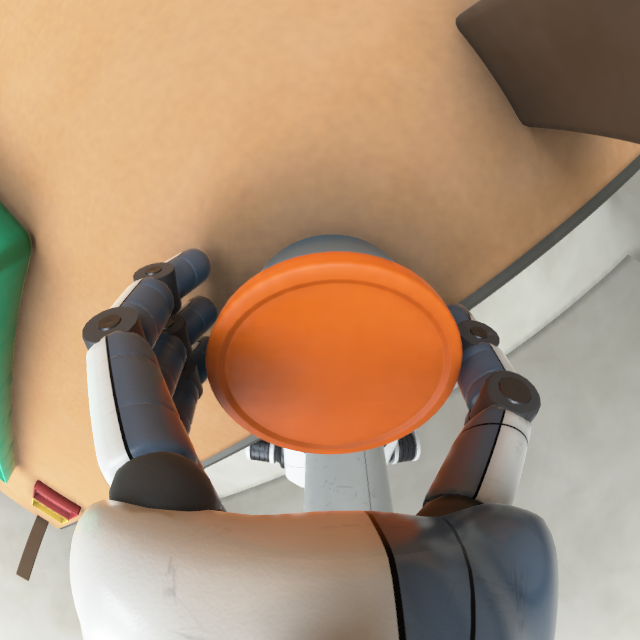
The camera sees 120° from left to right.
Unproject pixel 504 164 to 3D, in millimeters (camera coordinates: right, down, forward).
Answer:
(83, -70, 108)

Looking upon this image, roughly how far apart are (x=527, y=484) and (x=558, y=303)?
78.7 cm

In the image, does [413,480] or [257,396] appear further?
[413,480]

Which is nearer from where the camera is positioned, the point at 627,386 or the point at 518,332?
the point at 627,386

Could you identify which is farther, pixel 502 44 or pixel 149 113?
pixel 149 113

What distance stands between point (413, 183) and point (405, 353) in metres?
0.071

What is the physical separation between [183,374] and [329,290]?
0.248 ft

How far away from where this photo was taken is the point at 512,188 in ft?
0.373

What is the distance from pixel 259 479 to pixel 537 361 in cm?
177.3

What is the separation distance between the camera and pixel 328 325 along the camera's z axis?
94mm

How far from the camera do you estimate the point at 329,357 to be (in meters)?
0.101

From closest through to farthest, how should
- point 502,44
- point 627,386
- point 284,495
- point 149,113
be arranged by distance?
point 502,44 < point 149,113 < point 627,386 < point 284,495

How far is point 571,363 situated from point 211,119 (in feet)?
4.554

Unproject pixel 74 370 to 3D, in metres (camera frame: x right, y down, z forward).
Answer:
(-0.187, 0.039, 0.178)

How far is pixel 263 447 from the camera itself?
2.467ft

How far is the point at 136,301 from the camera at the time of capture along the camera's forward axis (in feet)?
0.260

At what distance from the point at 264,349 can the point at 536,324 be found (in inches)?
56.58

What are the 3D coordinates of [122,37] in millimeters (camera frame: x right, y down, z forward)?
(-86, -123, 71)

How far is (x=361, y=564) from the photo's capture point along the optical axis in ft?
0.080

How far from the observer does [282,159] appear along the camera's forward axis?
11.1 centimetres

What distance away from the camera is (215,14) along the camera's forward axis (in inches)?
2.85

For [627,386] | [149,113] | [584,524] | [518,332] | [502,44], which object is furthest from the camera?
[518,332]

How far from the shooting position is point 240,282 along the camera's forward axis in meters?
0.142
